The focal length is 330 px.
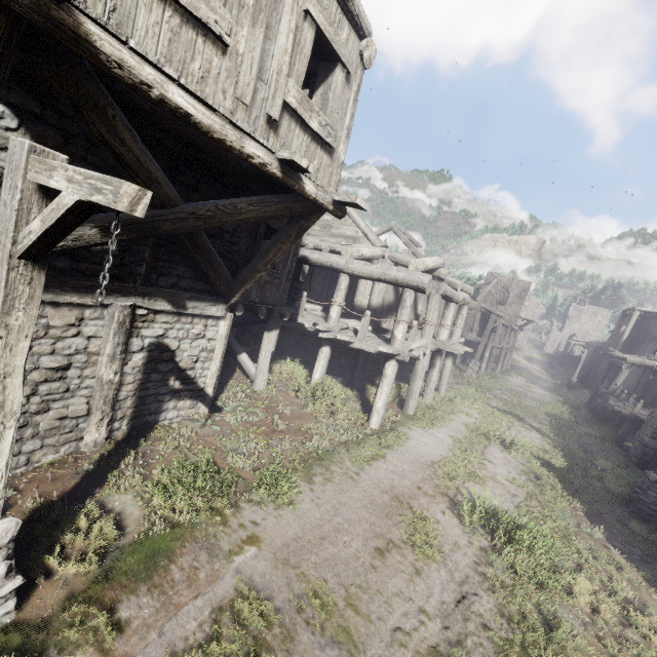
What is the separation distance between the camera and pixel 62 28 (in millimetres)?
2637

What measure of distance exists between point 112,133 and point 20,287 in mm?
2056

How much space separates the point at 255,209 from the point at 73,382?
4.24 metres

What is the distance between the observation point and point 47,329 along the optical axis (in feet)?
16.5

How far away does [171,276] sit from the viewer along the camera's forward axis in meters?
6.46

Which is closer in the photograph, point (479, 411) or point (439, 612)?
point (439, 612)

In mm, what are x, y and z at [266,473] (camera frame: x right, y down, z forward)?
(-1164, 2722, 6156)

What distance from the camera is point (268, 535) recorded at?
5.07m

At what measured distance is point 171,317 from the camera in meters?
6.72

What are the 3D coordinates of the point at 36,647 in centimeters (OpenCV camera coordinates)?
(-287, 314, 323)

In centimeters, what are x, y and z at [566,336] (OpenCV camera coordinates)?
(4614, 149, 6378)

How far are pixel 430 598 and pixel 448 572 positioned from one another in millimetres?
714

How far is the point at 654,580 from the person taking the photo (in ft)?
22.6

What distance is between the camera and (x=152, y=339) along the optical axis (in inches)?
256

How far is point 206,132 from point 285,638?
6.00 metres

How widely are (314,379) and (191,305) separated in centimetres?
553

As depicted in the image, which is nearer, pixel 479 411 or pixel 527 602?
pixel 527 602

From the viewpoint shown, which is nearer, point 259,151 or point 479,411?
point 259,151

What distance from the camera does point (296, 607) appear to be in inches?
164

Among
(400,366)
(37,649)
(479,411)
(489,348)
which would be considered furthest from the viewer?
(489,348)

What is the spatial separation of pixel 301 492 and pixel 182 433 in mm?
2916

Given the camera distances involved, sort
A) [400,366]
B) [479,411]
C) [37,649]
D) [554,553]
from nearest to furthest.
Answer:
[37,649], [554,553], [479,411], [400,366]

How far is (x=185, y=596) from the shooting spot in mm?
3945
